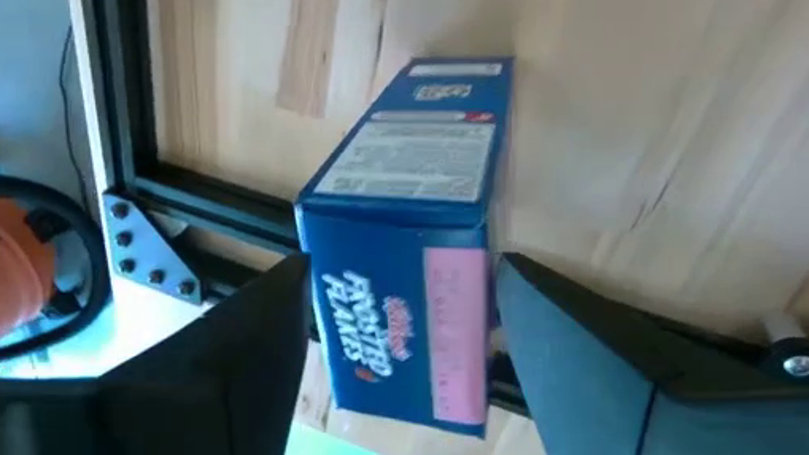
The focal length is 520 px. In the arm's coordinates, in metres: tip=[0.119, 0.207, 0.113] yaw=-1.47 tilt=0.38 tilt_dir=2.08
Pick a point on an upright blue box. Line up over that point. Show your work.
Upright blue box: at (409, 242)
Spot straight below the gripper: (418, 268)
Gap right in the image ~ -0.002 m
Gap up in the image ~ 0.006 m
Image right, in the arm's axes = (cos(yaw), sin(yaw)) = (cos(-1.47), sin(-1.47)) = (0.101, -0.995)
Image up, in the arm's axes = (-sin(yaw), cos(yaw)) = (0.995, 0.101)
Move = gap right * image right + gap up * image up = -0.002 * (0.101, -0.995) + 0.006 * (0.995, 0.101) = (0.006, 0.003) m
Target = tip + move = (0.119, 0.207) + (0.006, 0.003) = (0.125, 0.210) m
Length of the move = sqrt(0.006**2 + 0.003**2) = 0.007 m
Lined up before the move (within 0.02 m)? 0.007 < 0.02, so yes
